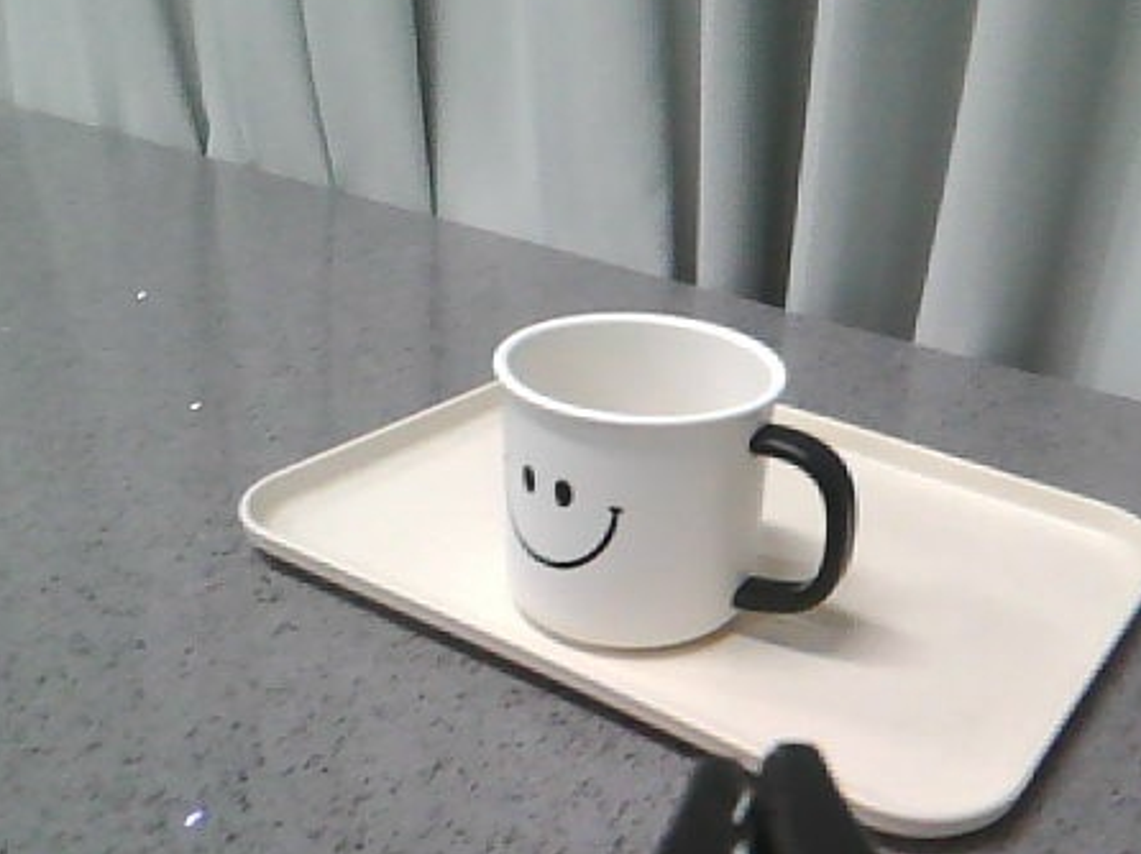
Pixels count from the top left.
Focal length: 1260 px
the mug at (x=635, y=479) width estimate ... 0.110 m
